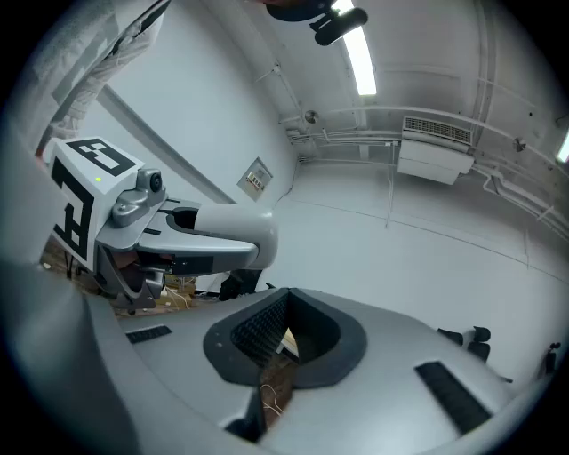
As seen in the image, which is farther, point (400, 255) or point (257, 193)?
point (257, 193)

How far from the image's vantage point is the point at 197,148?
1204 millimetres

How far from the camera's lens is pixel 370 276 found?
1297 millimetres

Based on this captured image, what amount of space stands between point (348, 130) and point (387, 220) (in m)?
1.374

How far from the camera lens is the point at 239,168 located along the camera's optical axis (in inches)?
65.57

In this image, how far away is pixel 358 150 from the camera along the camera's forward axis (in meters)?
1.925

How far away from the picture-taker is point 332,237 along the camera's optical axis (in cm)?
172.3

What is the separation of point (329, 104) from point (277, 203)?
1.744 meters

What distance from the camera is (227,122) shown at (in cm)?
133.4

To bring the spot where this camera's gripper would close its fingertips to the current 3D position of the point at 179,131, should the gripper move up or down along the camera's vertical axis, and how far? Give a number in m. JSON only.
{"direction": "up", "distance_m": 1.029}

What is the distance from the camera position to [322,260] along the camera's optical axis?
1.650m

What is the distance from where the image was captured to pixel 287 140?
214.4 cm

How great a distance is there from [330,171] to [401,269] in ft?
6.109

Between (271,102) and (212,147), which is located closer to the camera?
(212,147)

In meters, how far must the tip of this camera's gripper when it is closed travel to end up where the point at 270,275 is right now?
1.928

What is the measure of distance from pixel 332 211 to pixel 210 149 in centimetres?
178.5

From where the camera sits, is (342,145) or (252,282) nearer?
(252,282)

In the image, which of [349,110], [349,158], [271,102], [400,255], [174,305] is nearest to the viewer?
[174,305]

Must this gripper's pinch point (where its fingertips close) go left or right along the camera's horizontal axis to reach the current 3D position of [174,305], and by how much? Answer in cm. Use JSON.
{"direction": "left", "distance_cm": 104.7}

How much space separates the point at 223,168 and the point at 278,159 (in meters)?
0.994

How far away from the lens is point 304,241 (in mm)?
1893

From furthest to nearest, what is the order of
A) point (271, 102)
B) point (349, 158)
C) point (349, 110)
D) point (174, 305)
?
point (349, 158) → point (271, 102) → point (349, 110) → point (174, 305)

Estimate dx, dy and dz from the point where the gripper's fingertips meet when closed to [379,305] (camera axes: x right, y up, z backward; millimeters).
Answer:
(989, -783, -1010)

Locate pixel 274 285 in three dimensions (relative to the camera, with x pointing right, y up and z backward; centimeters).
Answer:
(-16.0, -85.0, -179.9)

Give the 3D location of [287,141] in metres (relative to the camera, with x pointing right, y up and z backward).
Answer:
(0.035, 1.493, -2.150)

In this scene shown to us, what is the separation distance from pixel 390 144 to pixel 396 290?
181.4 centimetres

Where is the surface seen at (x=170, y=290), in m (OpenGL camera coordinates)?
(-1.132, -0.633, -1.000)
